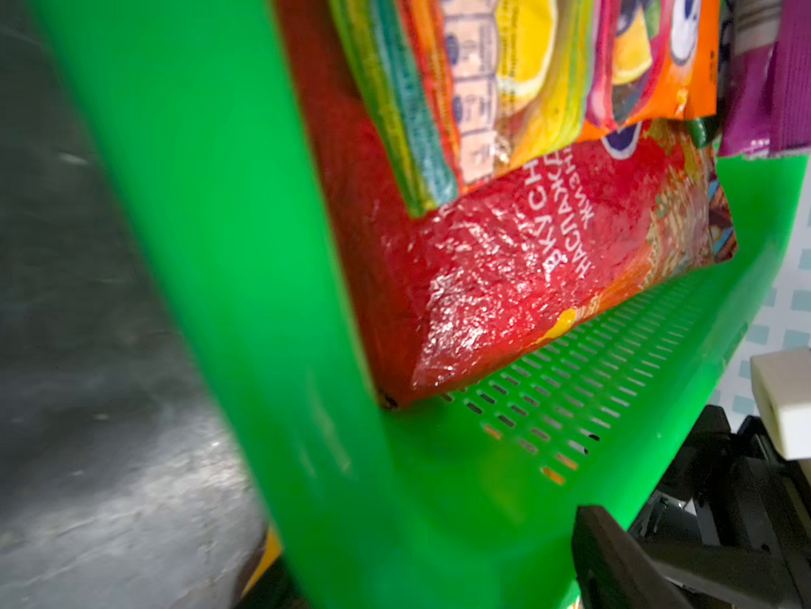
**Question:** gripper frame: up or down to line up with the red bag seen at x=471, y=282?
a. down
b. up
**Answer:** b. up

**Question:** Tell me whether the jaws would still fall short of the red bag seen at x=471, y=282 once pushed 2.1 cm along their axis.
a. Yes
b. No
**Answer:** a. Yes

